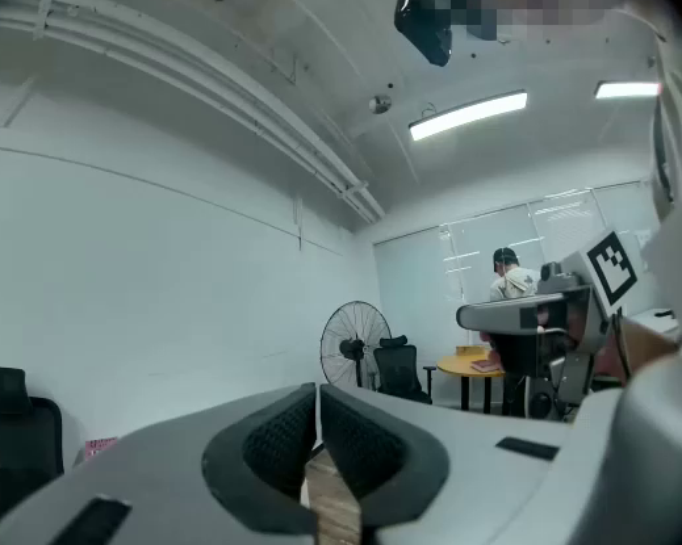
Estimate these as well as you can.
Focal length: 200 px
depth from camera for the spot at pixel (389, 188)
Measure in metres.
Looks like 3.40 m.

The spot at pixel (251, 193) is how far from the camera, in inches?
Maybe 67 in.

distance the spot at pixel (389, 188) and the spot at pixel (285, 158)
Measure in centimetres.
They're about 188 cm apart.

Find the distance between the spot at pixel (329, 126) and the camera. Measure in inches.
Somewhere near 85 in.

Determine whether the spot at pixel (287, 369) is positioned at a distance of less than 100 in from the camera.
Yes

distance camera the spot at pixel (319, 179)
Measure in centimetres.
Looks like 211 cm.

